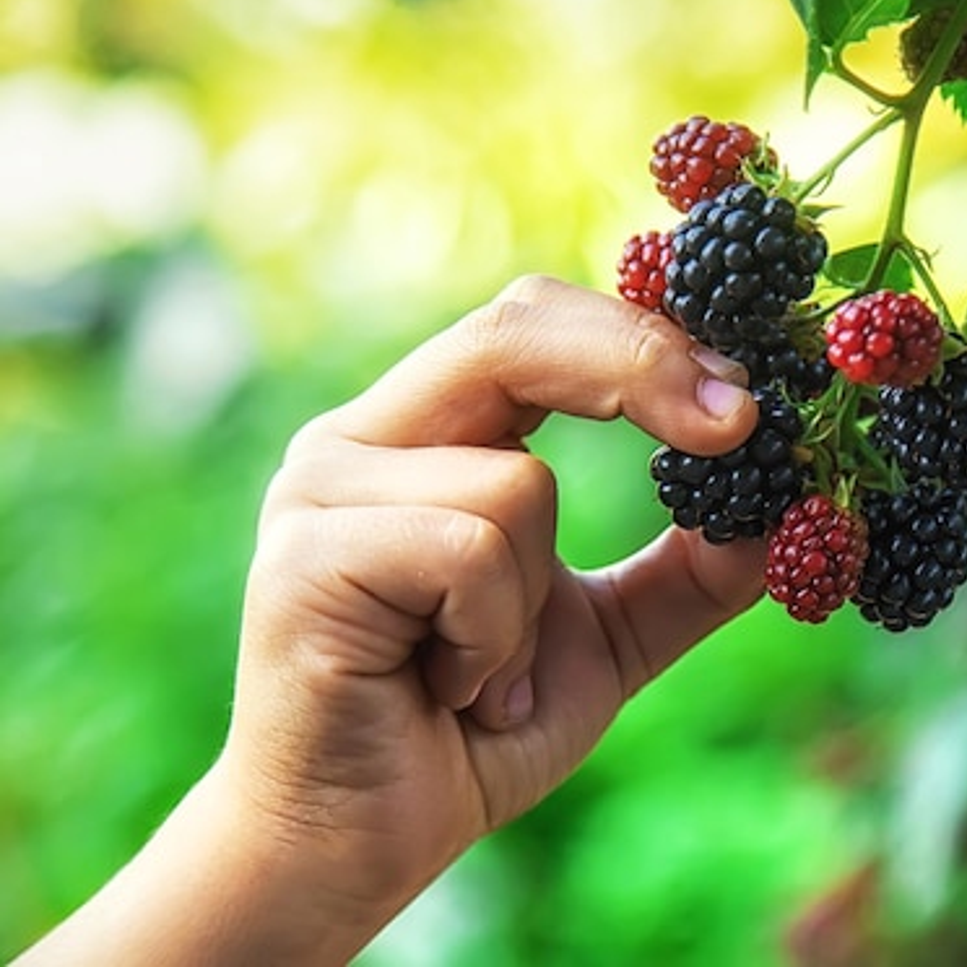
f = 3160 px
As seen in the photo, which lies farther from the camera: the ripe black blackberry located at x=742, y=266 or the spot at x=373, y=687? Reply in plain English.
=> The spot at x=373, y=687 is further away.
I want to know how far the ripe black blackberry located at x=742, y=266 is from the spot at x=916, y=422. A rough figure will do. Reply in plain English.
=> Close to 3cm.
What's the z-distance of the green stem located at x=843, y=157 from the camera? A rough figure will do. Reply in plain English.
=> 39cm.
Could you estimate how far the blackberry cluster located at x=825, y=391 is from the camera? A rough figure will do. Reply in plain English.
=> Its depth is about 42cm.
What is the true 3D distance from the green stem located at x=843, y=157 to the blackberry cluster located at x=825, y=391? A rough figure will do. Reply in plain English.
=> Looks like 4cm.
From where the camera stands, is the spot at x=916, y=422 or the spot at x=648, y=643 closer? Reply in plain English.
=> That's the spot at x=916, y=422.
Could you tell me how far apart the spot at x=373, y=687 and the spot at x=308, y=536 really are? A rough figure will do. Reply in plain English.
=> It's about 3cm.
